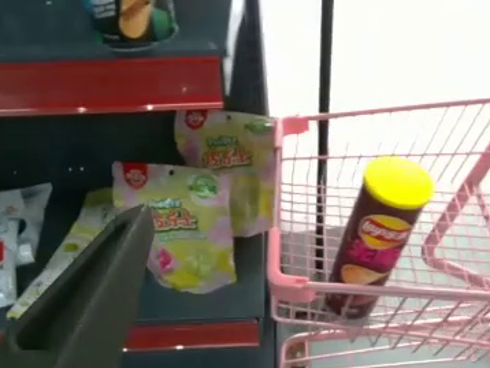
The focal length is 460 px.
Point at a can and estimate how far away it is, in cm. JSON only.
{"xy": [130, 11], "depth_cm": 33.0}
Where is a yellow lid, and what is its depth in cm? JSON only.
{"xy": [397, 182], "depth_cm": 42.6}
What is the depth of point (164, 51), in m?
0.351
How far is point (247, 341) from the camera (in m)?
0.691
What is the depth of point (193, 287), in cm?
68.9
